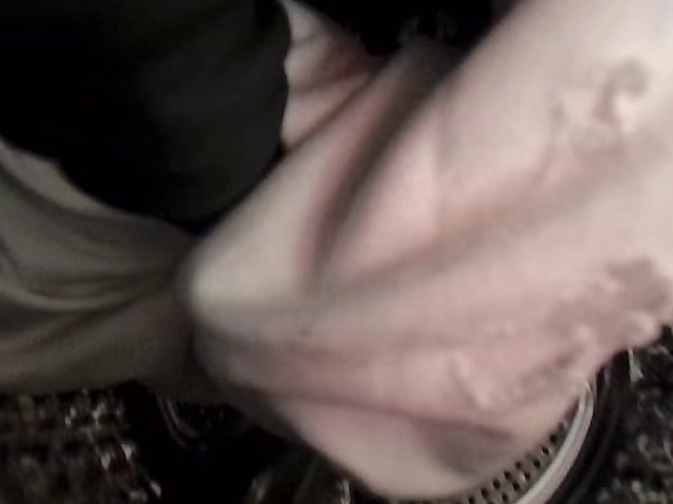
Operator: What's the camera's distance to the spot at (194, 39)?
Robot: About 64 millimeters
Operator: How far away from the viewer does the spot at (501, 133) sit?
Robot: About 71 millimeters
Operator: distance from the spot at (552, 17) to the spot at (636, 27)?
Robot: About 12 millimeters
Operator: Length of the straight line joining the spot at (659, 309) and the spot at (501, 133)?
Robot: About 45 millimeters
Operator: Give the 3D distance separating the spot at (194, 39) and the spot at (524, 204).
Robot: About 61 millimeters
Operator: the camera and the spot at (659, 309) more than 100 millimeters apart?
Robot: No
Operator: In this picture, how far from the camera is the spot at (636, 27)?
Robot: About 65 millimeters
